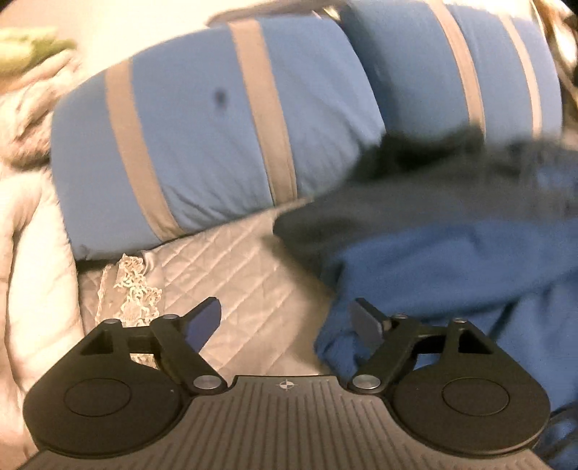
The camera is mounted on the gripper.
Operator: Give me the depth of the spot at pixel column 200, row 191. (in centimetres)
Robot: Estimated at 38.9 centimetres.
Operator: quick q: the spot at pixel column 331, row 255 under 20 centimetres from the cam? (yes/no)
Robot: no
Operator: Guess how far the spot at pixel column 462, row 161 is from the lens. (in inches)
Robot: 13.4 inches.
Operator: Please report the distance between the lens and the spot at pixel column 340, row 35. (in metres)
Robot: Estimated at 0.366 metres.
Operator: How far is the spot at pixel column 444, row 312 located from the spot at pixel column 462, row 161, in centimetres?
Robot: Looks like 27.3 centimetres.
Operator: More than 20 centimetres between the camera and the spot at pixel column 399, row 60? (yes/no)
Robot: yes
